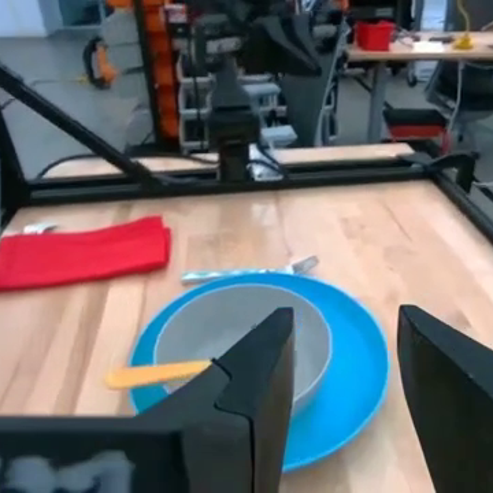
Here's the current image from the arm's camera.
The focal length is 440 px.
planar TCP move to the spoon near [158, 370]: Left by 0.13 meters, down by 0.16 meters.
the spoon near [158, 370] observed depth: 0.36 meters.
